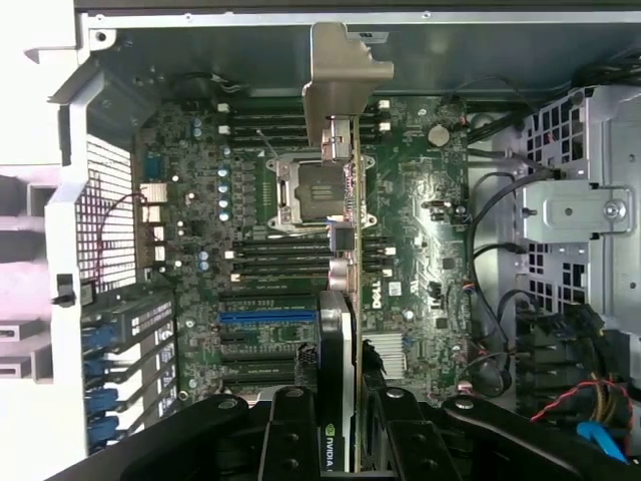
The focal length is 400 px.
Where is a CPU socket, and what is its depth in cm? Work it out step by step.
Pixel: (310, 187)
Opposite edges: (305, 153), (307, 231)
Apparent span = sqrt((307 - 305)**2 + (231 - 153)**2) = 78 px
Actual span ~ 7.4 cm
Distance = focal length * actual span / apparent span = 400 * 7.4 / 78 = 37.9 cm
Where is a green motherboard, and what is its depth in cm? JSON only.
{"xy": [252, 195], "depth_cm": 37.3}
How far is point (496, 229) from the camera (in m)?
0.40
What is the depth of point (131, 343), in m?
0.28
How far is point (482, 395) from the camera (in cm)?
38.3
